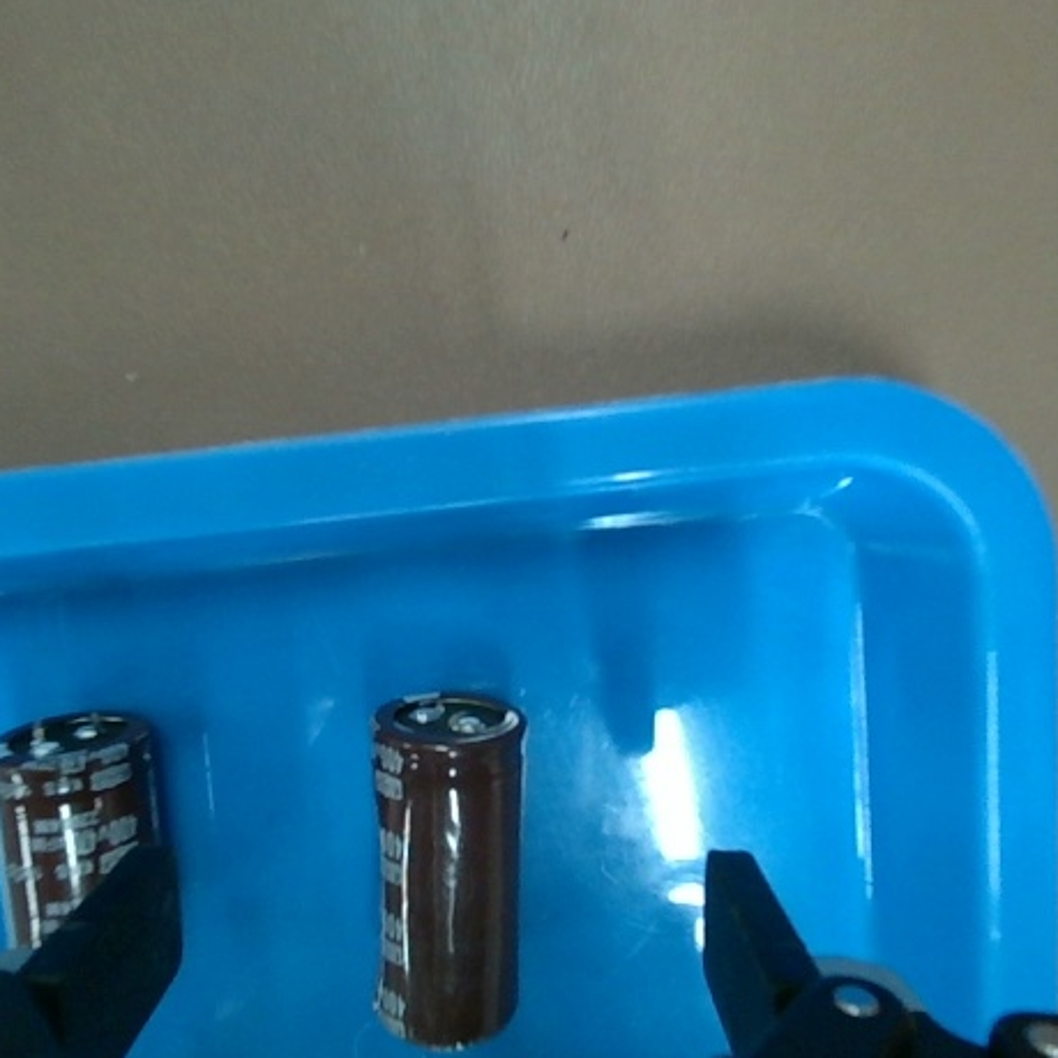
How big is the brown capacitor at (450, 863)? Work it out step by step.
Actual span ≈ 6.6 cm
Opposite edges: (450, 694), (450, 1047)
Span in pixels = 1047 − 694 = 353 px
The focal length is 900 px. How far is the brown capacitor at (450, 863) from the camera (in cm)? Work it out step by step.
Distance = focal length × actual span / span in pixels = 900 × 6.6 / 353 = 16.8 cm
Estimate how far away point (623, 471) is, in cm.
14.8
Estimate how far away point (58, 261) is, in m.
0.174
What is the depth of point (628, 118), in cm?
16.8
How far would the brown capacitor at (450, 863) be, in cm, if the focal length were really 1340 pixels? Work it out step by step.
Distance = focal length × actual span / span in pixels = 1340 × 6.6 / 353 = 25.1 cm
